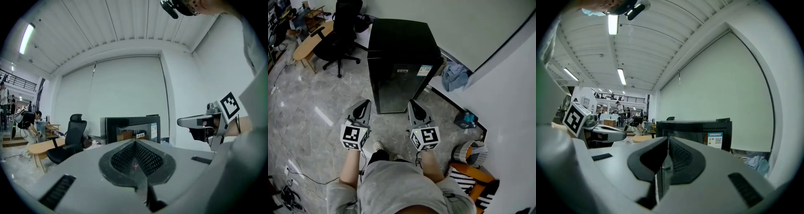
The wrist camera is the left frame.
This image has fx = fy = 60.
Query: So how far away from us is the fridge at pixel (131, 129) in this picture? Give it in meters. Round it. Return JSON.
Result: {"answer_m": 0.3}
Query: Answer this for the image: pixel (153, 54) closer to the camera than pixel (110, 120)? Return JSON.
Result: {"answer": false}
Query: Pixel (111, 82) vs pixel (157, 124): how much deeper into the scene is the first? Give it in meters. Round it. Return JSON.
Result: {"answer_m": 0.9}
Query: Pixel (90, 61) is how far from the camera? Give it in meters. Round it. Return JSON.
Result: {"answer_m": 1.4}
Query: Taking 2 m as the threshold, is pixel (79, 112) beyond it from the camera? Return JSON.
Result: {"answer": false}
